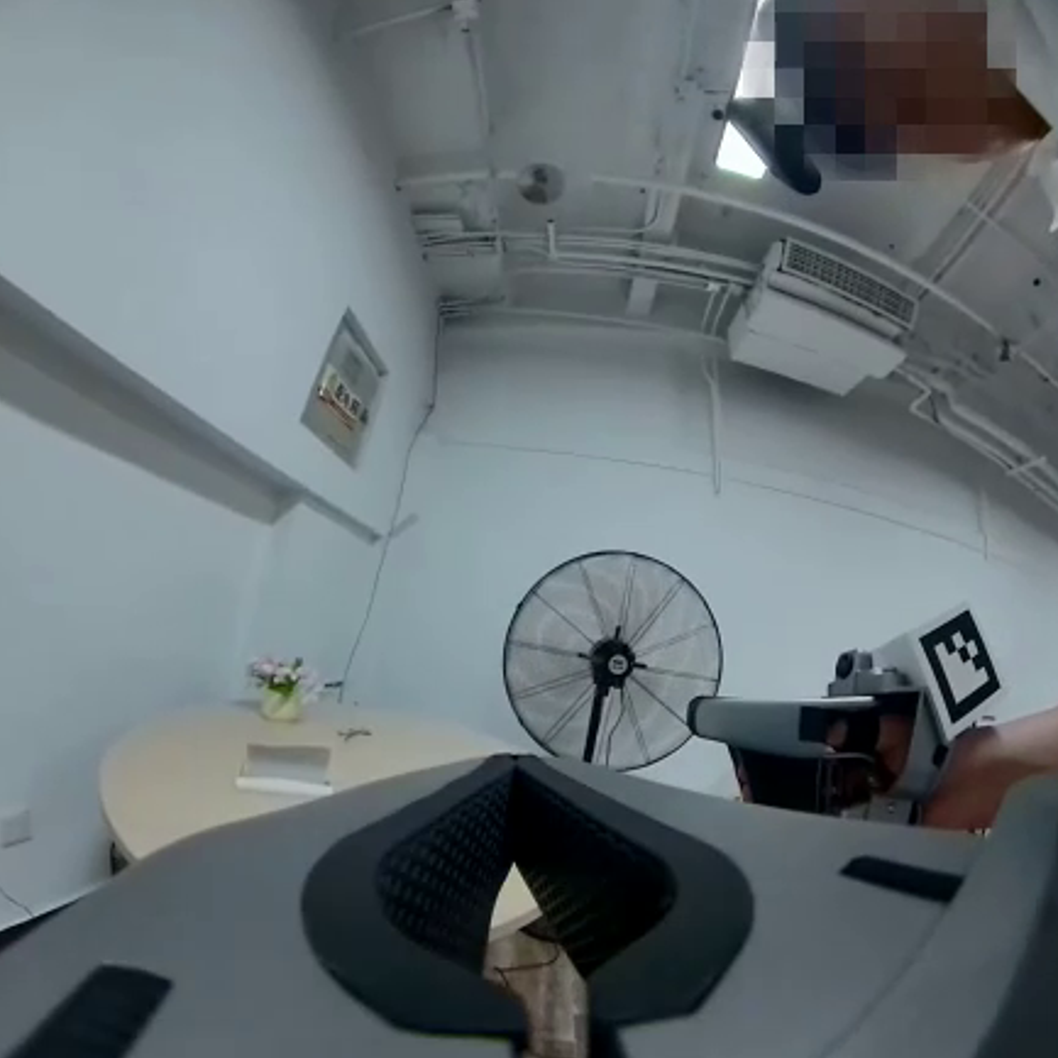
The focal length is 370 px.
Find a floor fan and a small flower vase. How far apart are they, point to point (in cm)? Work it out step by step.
Floor fan: pixel (614, 641), depth ≈ 129.1 cm
Small flower vase: pixel (282, 707), depth ≈ 85.5 cm
Difference across the image ≈ 98.2 cm
Depth difference = 129.1 - 85.5 = 43.6 cm
Straight-line distance = √(difference across the image² + depth difference²) = √(98.2² + 43.6²) = 107.4 cm
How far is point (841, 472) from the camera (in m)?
1.917
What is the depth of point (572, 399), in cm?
209.7
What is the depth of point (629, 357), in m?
2.115
